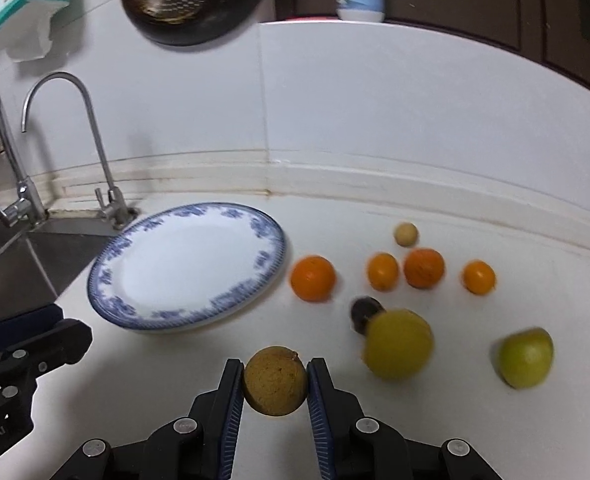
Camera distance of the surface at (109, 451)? That's 52 millimeters.
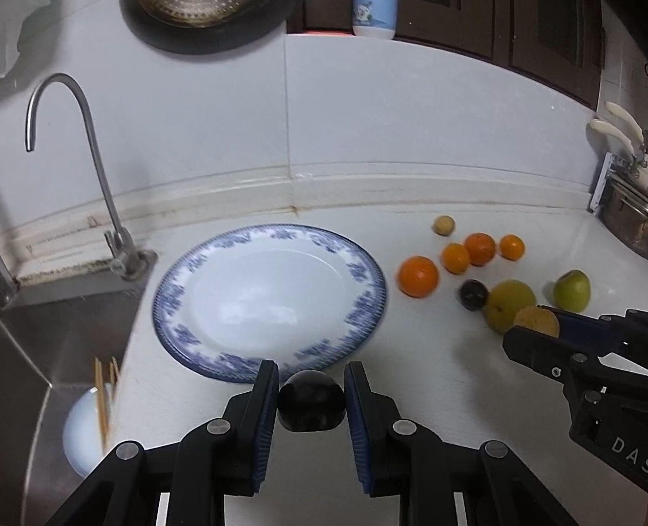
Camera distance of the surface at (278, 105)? That's 352 millimeters.
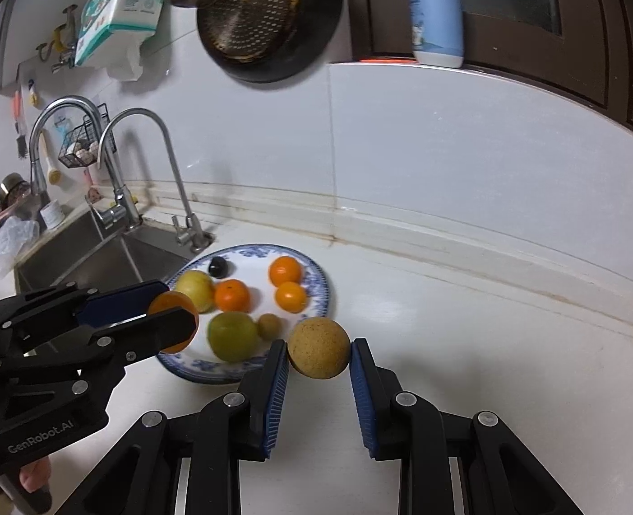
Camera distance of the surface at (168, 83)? That's 390 millimeters.
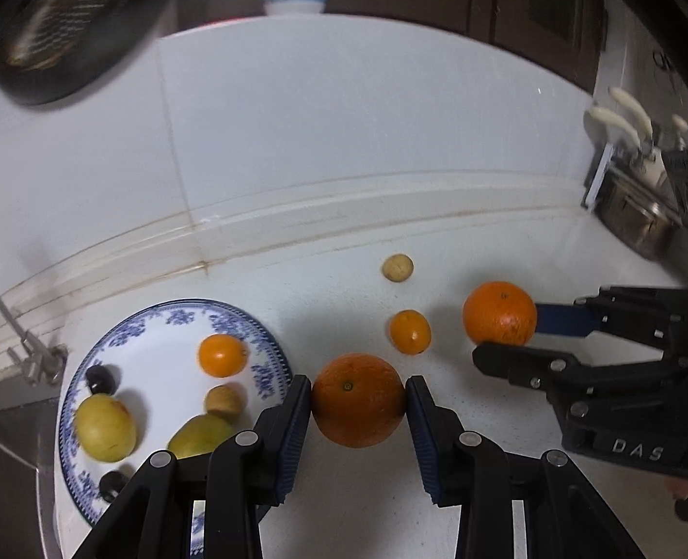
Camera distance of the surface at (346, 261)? That's 308 millimeters.
